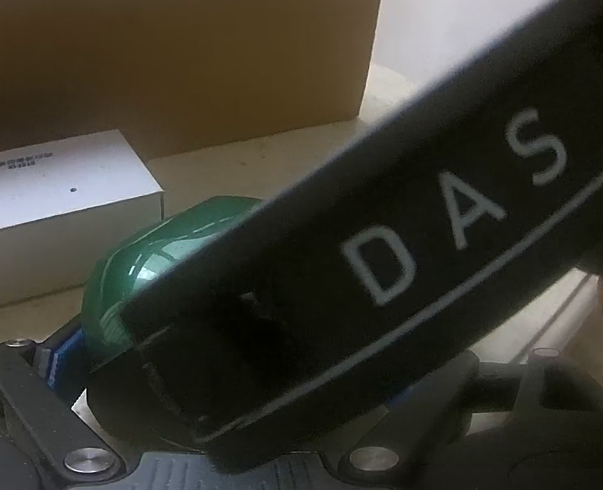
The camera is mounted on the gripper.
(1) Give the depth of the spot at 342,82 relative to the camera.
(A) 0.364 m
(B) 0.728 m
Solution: (A)
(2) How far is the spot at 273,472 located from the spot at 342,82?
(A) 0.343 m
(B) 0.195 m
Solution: (A)
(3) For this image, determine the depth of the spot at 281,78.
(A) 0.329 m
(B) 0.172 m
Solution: (A)
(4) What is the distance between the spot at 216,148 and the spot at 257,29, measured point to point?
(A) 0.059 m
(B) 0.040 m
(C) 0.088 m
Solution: (C)
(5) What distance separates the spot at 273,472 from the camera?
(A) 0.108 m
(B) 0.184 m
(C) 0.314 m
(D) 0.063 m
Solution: (D)
